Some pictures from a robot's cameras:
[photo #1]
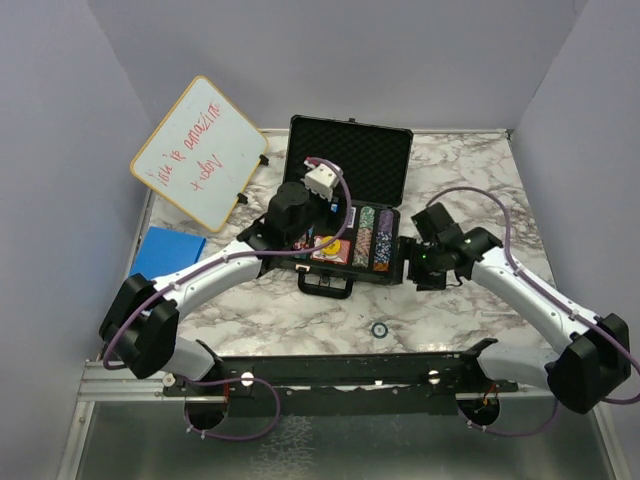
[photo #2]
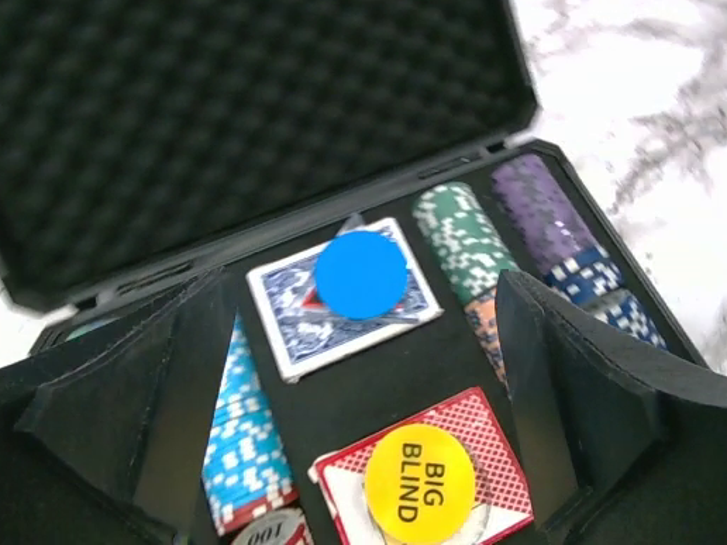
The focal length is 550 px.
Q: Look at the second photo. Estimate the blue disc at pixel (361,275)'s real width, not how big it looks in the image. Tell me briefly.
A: 5.0 centimeters or so.
